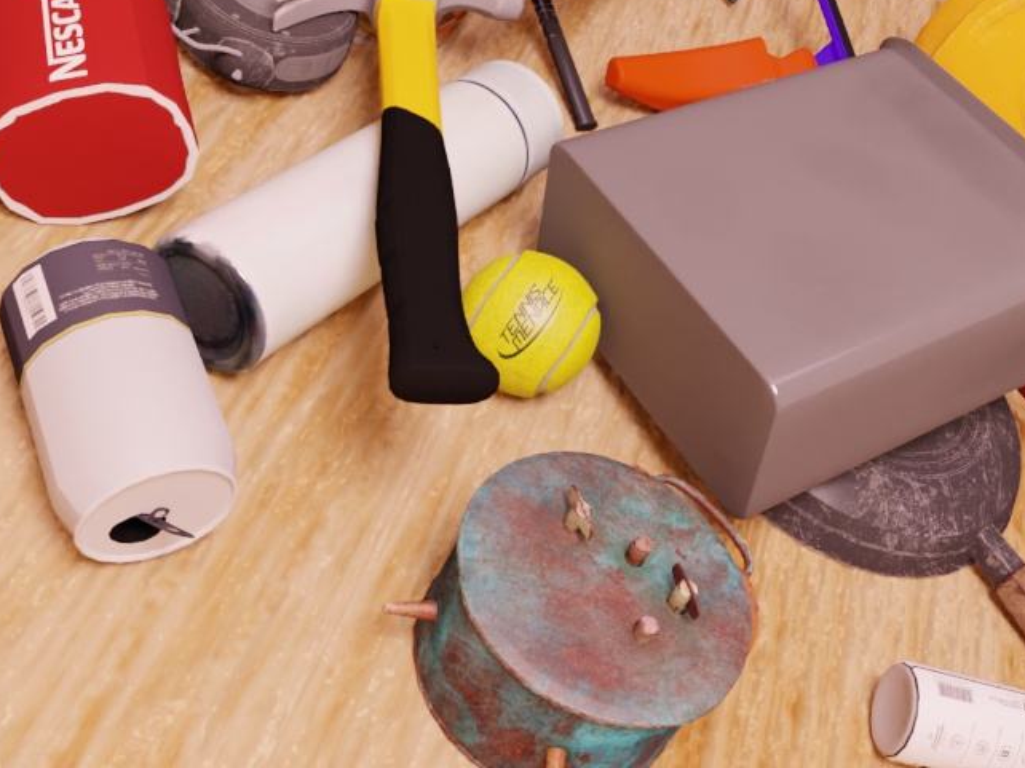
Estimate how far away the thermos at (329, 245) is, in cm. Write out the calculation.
Edge pixels: (188, 316), (560, 103)
Physical span parallel to the image plane ~ 20.1 cm
Span in pixels = sqrt((560 - 188)**2 + (316 - 103)**2) = 429 px
Focal length ~ 1470 px
Distance = focal length * physical span / span in pixels = 1470 * 20.1 / 429 = 68.9 cm
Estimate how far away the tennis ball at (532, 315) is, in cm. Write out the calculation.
Edge pixels: (532, 250), (532, 398)
Physical span parallel to the image plane ~ 6.8 cm
Span in pixels = 398 - 250 = 148 px
Distance = focal length * physical span / span in pixels = 1470 * 6.8 / 148 = 67.5 cm
